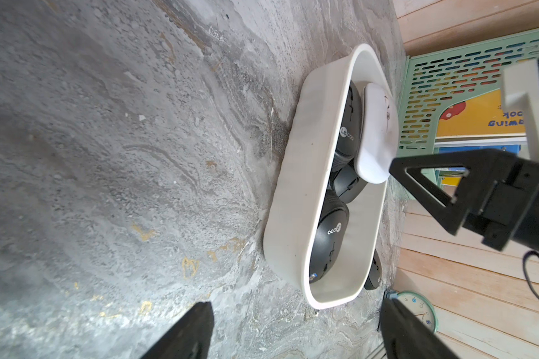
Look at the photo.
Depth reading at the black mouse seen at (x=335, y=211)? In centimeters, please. 20.6
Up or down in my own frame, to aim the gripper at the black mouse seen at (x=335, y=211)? down
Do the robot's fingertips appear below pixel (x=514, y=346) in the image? No
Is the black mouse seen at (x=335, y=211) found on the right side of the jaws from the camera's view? Yes
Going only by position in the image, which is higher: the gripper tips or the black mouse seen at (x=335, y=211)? The black mouse seen at (x=335, y=211)
